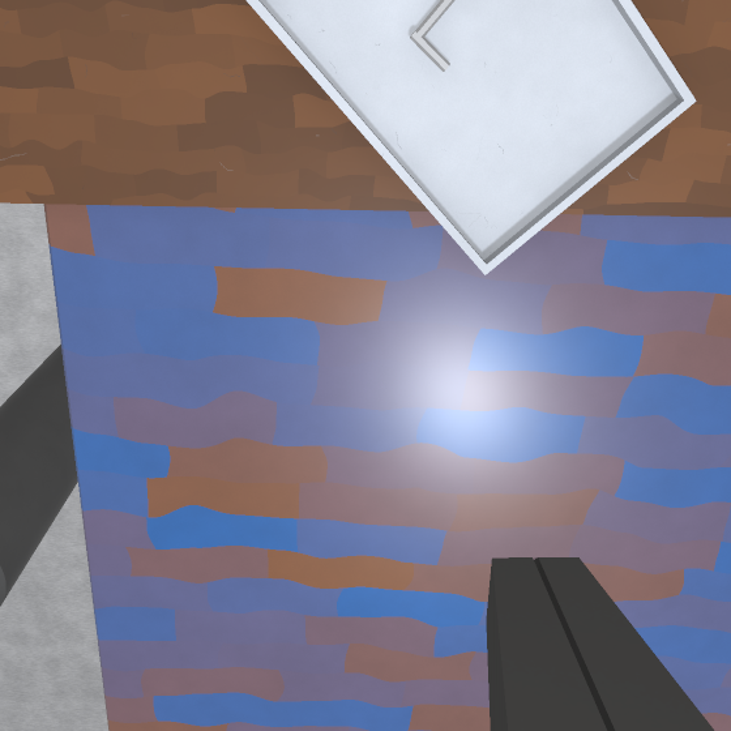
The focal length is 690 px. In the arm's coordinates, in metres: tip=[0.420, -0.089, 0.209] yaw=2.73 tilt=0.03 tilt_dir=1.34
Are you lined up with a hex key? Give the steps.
Hex key: pixel (426, 28)
Where the gripper would land: (405, 207)
Error right in the picture ~ 0.008 m
Error up in the picture ~ 0.087 m
Picture right, in the arm's axes = (cos(yaw), sin(yaw)) = (cos(2.73), sin(2.73)) = (-0.916, 0.400)
Picture up, in the arm's axes = (-sin(yaw), cos(yaw)) = (-0.400, -0.916)
Move = error right * picture right + error up * picture up = 0.008 * (-0.916, 0.400) + 0.087 * (-0.400, -0.916) = (-0.042, -0.076) m
Goal = tip + move = (0.420, -0.089) + (-0.042, -0.076) = (0.378, -0.165) m
Length of the move = sqrt((-0.042)**2 + (-0.076)**2) = 0.087 m
Lined up (within 0.02 m)? 0.087 >= 0.02, so no
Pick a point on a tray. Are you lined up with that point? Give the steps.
Tray: pixel (495, 102)
Where the gripper would land: (405, 207)
Error right in the picture ~ 0.044 m
Error up in the picture ~ 0.053 m
Picture right, in the arm's axes = (cos(yaw), sin(yaw)) = (cos(2.73), sin(2.73)) = (-0.916, 0.400)
Picture up, in the arm's axes = (-sin(yaw), cos(yaw)) = (-0.400, -0.916)
Move = error right * picture right + error up * picture up = 0.044 * (-0.916, 0.400) + 0.053 * (-0.400, -0.916) = (-0.062, -0.031) m
Goal = tip + move = (0.420, -0.089) + (-0.062, -0.031) = (0.358, -0.120) m
Length of the move = sqrt((-0.062)**2 + (-0.031)**2) = 0.069 m
Lined up (within 0.02 m)? 0.069 >= 0.02, so no
